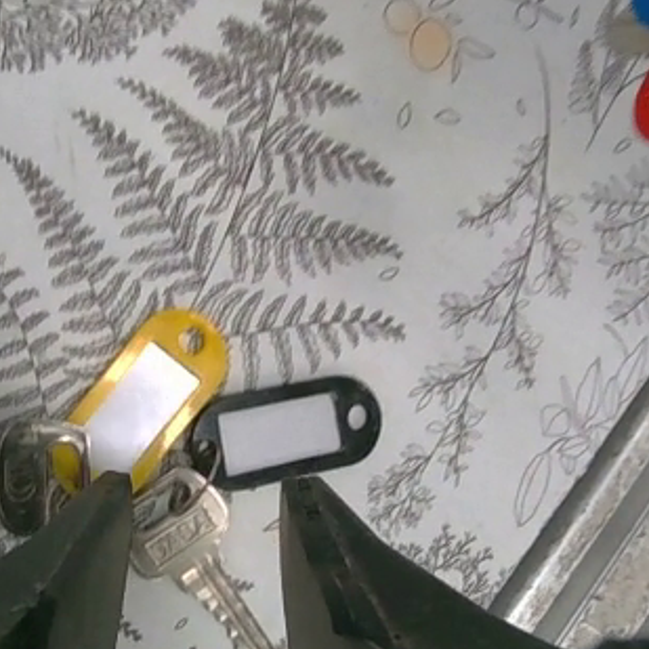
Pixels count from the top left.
Q1. To drag the key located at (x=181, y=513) across to the yellow tag, does it go up or down in the image?
A1. up

Q2. Is the width of the yellow tag small enough for fingers that open to 5.2 cm? (Y/N)
A2. Y.

Q3. Right or left: which way would the key need to move to be horizontally centred in the frame?
A3. right

